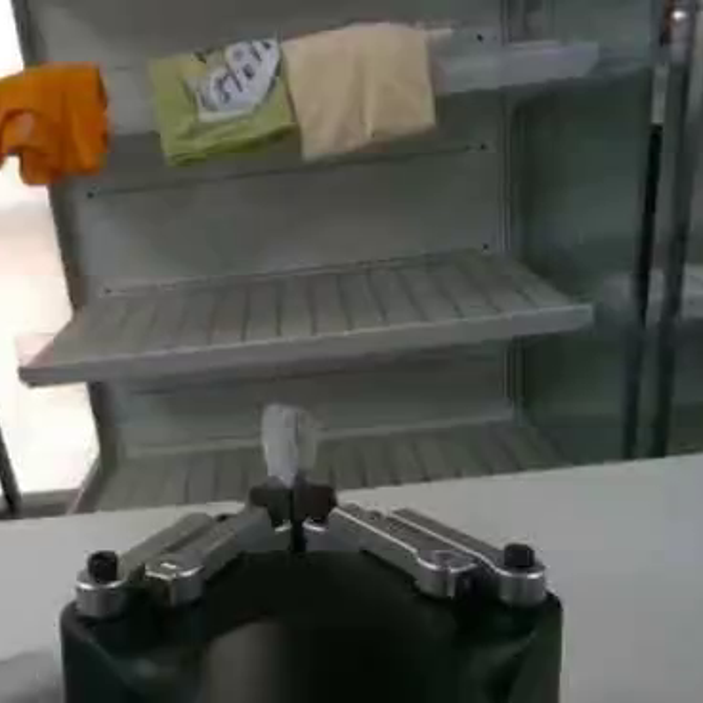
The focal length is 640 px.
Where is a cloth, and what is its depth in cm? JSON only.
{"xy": [354, 67], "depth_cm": 85.2}
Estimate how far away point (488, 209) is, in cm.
127.0
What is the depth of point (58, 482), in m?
1.787
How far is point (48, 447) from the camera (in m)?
1.742
